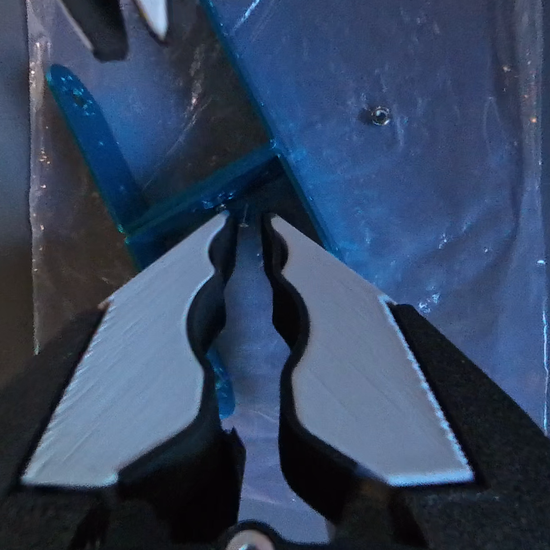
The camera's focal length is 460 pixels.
> If I'm looking through this camera, how far away is the point at (x=163, y=86)? No need to be exact. Answer in a sentence.
The picture puts the point at (x=163, y=86) at a depth of 16 centimeters.
> Farther one, the point at (x=134, y=443) or the point at (x=481, y=234)? Answer in a sentence.
Measured from the camera, the farther of the point at (x=134, y=443) and the point at (x=481, y=234) is the point at (x=481, y=234).
> Tell me the distance between the point at (x=134, y=443) and the point at (x=345, y=478). No need to be exact. Answer in a sentence.
Measured in 3D, the distance from the point at (x=134, y=443) to the point at (x=345, y=478) is 3 centimeters.
> Distance of the point at (x=347, y=334) relative to the point at (x=481, y=234)? No need to be exact. Answer in a sentence.
The actual distance between the point at (x=481, y=234) and the point at (x=347, y=334) is close to 8 centimeters.
> Is the point at (x=345, y=478) nearer to the camera than the point at (x=347, y=334), or the other way round? Answer in a sentence.
Comparing the point at (x=347, y=334) and the point at (x=345, y=478), the smaller distance from the camera belongs to the point at (x=345, y=478).
